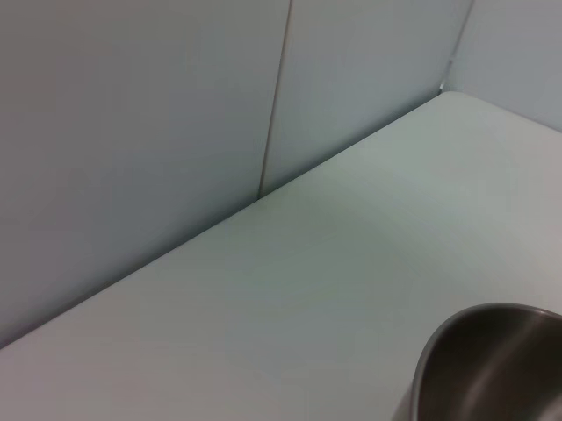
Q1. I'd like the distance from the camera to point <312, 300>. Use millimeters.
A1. around 394 mm

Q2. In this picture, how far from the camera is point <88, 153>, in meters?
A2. around 0.306 m

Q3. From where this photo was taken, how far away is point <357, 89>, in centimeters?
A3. around 54.9 cm

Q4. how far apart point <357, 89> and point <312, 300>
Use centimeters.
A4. around 25.2 cm

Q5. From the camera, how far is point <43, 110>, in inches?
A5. around 10.6 in

